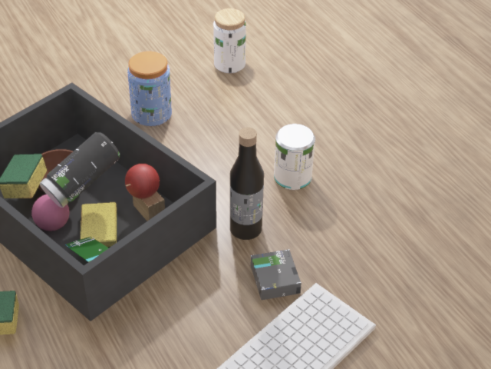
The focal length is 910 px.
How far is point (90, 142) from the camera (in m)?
1.612
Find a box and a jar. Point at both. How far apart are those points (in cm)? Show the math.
Box: at (275, 274), depth: about 156.7 cm
Jar: at (80, 169), depth: about 159.1 cm
Gap across the image: about 38.6 cm
Depth gap = 159.1 - 156.7 = 2.4 cm
Distance = sqrt(gap across the image^2 + depth gap^2) = sqrt(38.6^2 + 2.4^2) = 38.7 cm
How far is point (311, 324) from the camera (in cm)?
150.7
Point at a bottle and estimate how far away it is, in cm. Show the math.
Pixel: (246, 189)
Edges: (229, 183), (263, 183)
Size in the image = 263 - 229 = 34 px
Physical size: about 5.9 cm
Depth = focal length * physical size / size in the image = 910 * 5.9 / 34 = 157.9 cm
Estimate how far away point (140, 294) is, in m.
1.570
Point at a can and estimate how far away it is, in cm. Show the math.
Pixel: (294, 157)
Edges: (292, 189), (296, 125)
Size in the image = sqrt((296 - 292)^2 + (189 - 125)^2) = 64 px
Physical size: about 12.4 cm
Depth = focal length * physical size / size in the image = 910 * 12.4 / 64 = 176.3 cm
